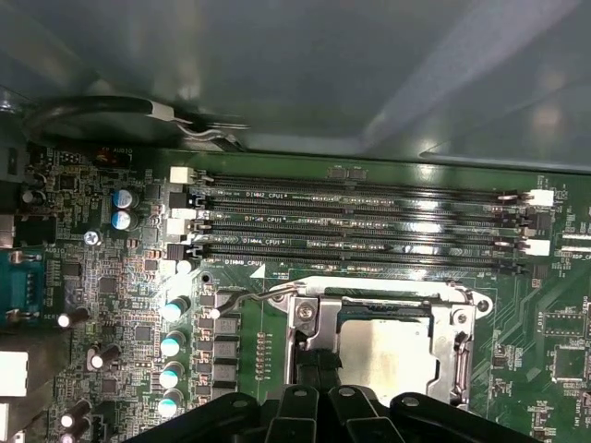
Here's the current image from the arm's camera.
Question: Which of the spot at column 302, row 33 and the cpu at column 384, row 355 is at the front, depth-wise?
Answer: It looks like the spot at column 302, row 33 is nearer.

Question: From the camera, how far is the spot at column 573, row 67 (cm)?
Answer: The camera is 6.8 cm from the spot at column 573, row 67.

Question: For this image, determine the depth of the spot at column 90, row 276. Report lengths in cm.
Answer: 16.1 cm.

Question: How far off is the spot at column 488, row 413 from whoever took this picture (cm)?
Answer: 17.1 cm.

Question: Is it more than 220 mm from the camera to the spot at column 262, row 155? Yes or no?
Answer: No.

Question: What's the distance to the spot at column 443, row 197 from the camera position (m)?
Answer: About 0.164 m from the camera.

